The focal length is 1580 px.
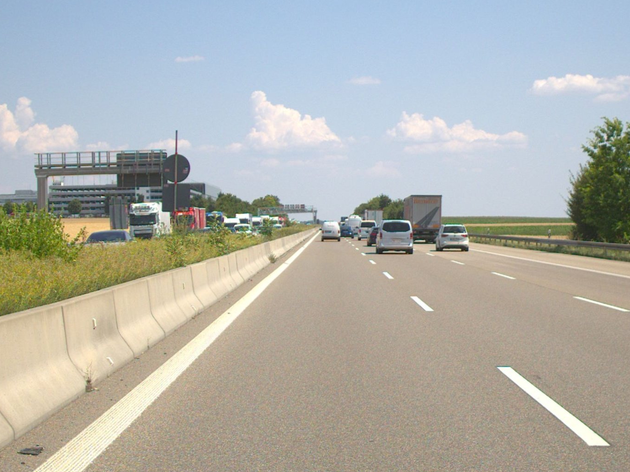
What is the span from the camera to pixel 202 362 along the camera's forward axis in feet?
58.7

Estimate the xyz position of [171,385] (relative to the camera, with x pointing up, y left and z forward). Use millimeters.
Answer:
(-1437, 1391, 15360)

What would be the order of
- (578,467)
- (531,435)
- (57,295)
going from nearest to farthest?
(578,467) < (531,435) < (57,295)

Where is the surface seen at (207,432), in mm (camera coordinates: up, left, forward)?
(-1462, 803, 11855)

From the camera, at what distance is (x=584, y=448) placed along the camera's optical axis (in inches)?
434

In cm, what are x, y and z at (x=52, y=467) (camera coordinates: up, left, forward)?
(-147, 167, 1011)

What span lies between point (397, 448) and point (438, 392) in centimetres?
378

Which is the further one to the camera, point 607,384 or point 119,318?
point 119,318

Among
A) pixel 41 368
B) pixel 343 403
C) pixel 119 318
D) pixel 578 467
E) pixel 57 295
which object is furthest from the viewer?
pixel 119 318

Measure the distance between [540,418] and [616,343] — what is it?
810 centimetres

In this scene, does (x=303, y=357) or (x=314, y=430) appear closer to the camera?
(x=314, y=430)

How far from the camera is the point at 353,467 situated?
10161 millimetres

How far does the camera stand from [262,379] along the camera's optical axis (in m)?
16.0

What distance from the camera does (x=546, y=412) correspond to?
1323cm

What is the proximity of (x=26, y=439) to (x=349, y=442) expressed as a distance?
2.29 meters

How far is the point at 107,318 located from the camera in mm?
16449

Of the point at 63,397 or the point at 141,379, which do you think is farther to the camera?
the point at 141,379

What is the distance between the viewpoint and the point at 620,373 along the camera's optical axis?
55.1 ft

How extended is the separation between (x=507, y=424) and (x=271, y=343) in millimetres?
8422

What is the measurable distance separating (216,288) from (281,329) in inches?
268

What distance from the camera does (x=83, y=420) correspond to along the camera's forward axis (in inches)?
493

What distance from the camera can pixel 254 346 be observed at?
20296mm

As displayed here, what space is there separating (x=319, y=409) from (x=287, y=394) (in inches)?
41.0
